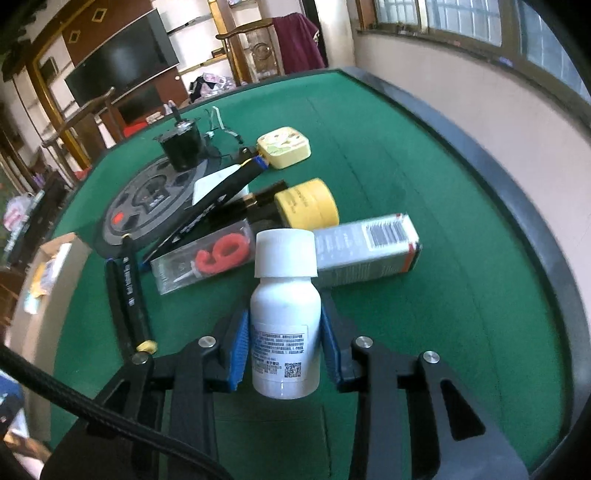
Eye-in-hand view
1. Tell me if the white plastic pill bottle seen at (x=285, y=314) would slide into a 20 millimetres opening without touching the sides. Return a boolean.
False
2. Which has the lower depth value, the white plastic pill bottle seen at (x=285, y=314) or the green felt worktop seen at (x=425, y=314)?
For the white plastic pill bottle seen at (x=285, y=314) versus the green felt worktop seen at (x=425, y=314), closer to the camera is the white plastic pill bottle.
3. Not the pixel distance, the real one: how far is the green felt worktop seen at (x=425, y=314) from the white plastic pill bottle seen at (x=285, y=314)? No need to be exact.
The Euclidean distance from the green felt worktop seen at (x=425, y=314) to the white plastic pill bottle seen at (x=285, y=314) measures 4 inches.
